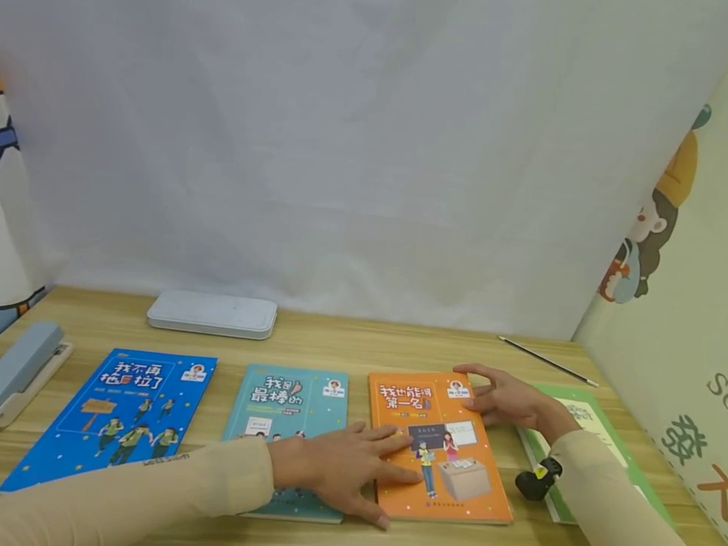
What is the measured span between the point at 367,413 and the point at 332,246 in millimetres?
310

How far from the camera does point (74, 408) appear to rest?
0.474m

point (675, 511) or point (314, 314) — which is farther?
point (314, 314)

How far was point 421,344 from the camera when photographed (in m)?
0.698

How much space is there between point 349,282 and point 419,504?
1.300 ft

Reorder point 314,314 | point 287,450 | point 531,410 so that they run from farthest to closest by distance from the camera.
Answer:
point 314,314 > point 531,410 > point 287,450

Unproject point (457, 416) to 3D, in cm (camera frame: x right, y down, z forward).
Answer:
(13.3, 22.9, 55.9)

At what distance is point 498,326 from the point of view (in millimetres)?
781

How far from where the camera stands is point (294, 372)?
58.8 centimetres

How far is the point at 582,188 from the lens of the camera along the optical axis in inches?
25.55

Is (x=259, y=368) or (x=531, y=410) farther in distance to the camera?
(x=259, y=368)

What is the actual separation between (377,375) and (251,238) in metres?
0.330

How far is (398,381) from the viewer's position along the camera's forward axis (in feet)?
1.996

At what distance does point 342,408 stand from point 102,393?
1.052ft

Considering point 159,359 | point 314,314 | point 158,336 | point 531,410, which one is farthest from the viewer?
point 314,314

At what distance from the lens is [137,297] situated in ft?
2.217

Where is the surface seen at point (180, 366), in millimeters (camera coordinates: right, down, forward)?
(-270, 152, 557)

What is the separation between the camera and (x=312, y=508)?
1.386 feet

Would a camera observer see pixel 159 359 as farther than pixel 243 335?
No

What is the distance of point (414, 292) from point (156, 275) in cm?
46.4

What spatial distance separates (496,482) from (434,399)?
13.7 centimetres

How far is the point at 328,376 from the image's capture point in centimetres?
59.1

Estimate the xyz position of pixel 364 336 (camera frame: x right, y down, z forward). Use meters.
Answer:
(0.000, 0.128, 0.702)
